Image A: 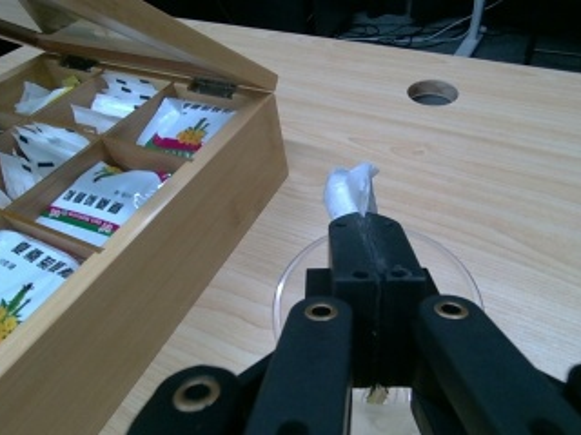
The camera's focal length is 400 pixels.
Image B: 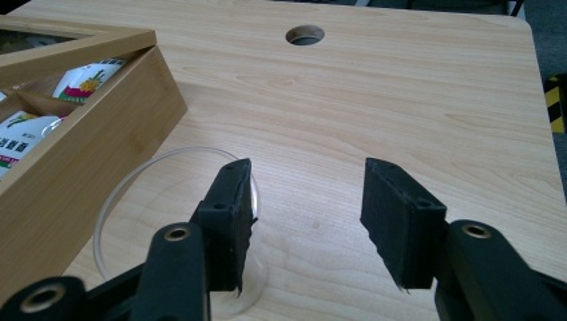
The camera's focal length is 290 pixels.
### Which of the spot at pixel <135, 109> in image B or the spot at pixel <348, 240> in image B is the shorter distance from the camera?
The spot at pixel <348, 240> in image B.

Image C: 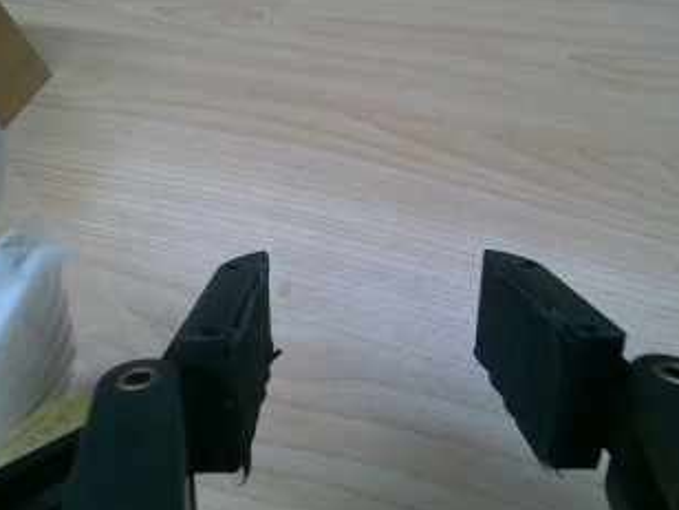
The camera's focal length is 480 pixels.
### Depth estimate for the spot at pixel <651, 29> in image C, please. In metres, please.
0.213m.

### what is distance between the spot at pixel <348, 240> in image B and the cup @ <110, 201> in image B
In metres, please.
0.190m.

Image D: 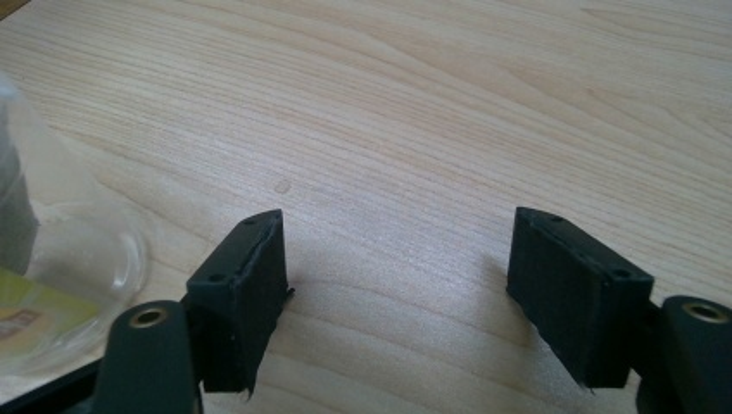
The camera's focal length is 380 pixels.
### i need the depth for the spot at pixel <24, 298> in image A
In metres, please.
0.186m.

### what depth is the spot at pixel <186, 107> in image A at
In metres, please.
0.282m.

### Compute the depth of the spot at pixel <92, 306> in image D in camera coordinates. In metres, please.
0.102m.

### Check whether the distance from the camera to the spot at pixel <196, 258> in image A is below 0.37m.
Yep.

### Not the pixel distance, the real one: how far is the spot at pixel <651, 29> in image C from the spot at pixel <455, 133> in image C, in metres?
0.108m.

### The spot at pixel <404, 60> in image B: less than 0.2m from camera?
Nope.

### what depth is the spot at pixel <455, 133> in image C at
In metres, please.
0.193m.

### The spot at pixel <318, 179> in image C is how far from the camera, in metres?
0.188m.

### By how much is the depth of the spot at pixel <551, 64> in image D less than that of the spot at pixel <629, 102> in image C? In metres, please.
0.038m.

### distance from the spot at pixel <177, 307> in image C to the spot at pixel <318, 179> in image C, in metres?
0.071m.

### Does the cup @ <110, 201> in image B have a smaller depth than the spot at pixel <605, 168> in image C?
Nope.

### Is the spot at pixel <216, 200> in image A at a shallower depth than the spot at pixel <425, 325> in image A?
Nope.

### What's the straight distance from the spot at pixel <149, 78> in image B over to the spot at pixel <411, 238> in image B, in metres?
0.244m.

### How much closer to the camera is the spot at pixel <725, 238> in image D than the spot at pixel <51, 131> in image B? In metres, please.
0.079m.

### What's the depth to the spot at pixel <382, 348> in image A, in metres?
0.079m.

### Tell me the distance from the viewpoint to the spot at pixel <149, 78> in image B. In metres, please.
0.247m.

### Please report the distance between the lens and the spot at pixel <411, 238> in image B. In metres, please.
0.073m.

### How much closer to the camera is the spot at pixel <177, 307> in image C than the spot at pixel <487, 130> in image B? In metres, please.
0.084m.

